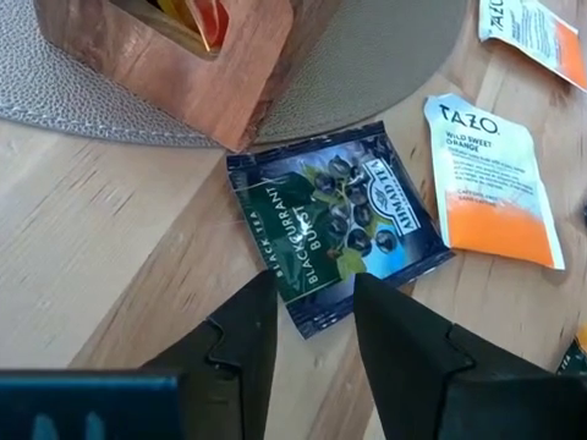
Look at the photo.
> How far ahead along the tool axis is the blackcurrant packet at (336, 225) from the TCP (meters)? Round it.
Approx. 0.04 m.
> Lining up with the wooden tray at (214, 73) — what's the left/right and up/down move for the gripper (meters)? Round it.
0.03 m to the left and 0.06 m up, then it's aligned.
> How far does the hand need to go straight ahead to be even with the wooden tray at (214, 73) (meters)? Round it.
Roughly 0.03 m ahead of the tips.
